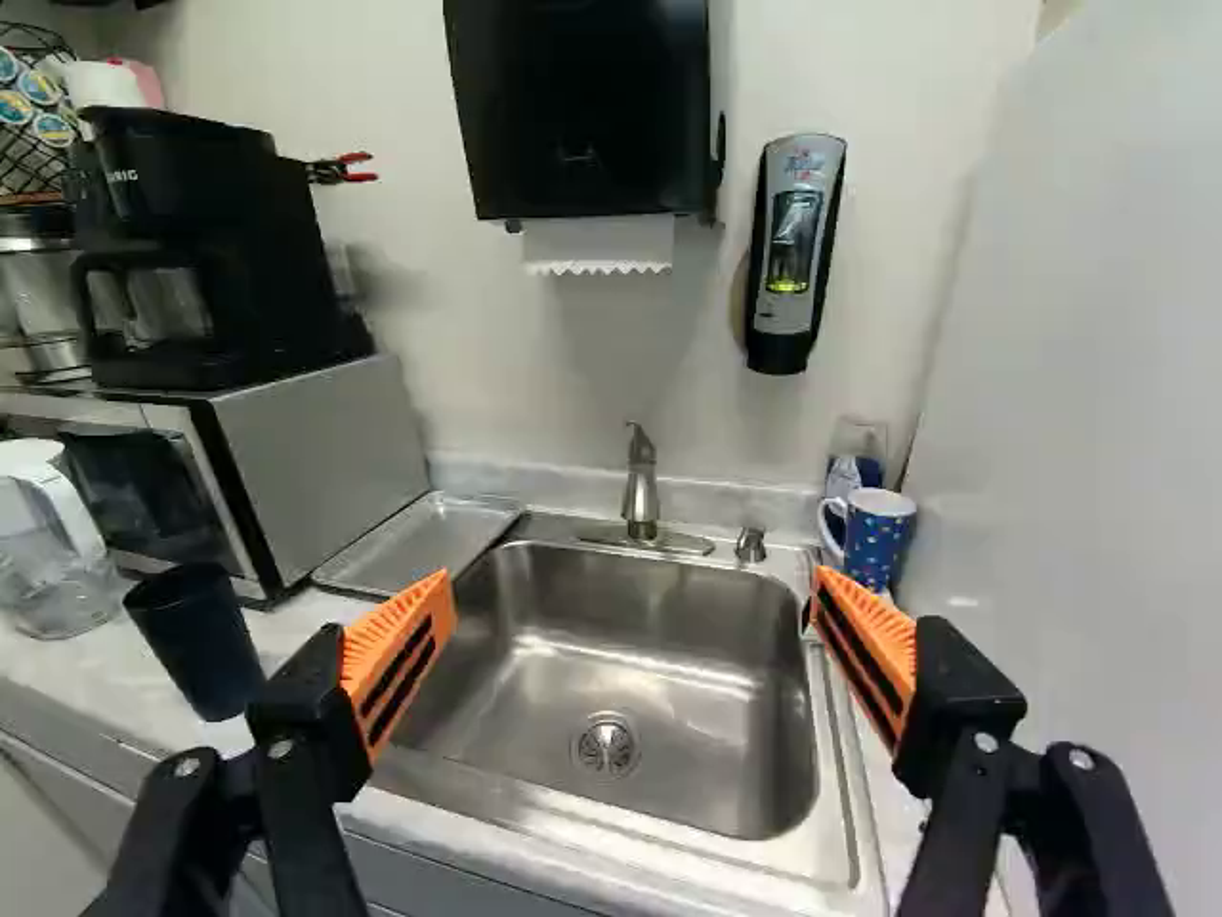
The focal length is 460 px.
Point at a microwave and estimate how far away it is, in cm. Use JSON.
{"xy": [333, 459], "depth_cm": 74.4}
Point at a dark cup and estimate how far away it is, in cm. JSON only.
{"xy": [197, 640], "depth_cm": 46.9}
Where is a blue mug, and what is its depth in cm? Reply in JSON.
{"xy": [881, 539], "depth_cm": 64.6}
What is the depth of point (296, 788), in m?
0.10
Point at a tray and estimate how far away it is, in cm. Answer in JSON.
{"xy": [415, 539], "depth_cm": 86.3}
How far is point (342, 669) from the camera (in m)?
0.12
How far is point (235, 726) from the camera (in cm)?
50.6
